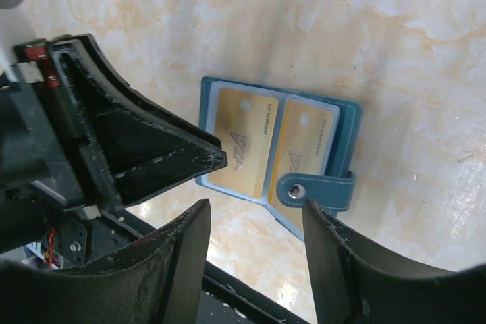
Q: Could you estimate how far the orange-gold credit card at (246, 111) is from the fingertips of the gripper (mm)? Roughly is fine.
A: 114 mm
Q: left or right of the jaws: the card holder at (328, 188)
A: right
Q: Along the approach direction, how far must the gripper still advance to reach the card holder at (328, 188) (mm)? Roughly is fine.
A: 26 mm
